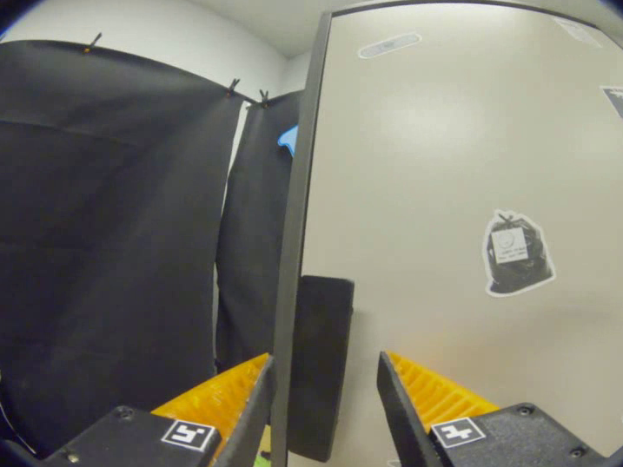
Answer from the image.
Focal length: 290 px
Is distance camera to the surface at (485, 190) smaller than 22 centimeters? yes
The surface at (532, 205) nearer to the lens than the surface at (423, 402)? no
Give me the range from the camera to the cabinet door located at (500, 190). 13.8 centimeters from the camera.
the camera and the surface at (460, 251) less than 40 centimeters apart? yes
How far back from the lens is the surface at (374, 184)? Depth: 18.6 centimeters.
Which is farther from the spot the photo was taken from, the surface at (428, 94) or the surface at (473, 202)? Probably the surface at (428, 94).
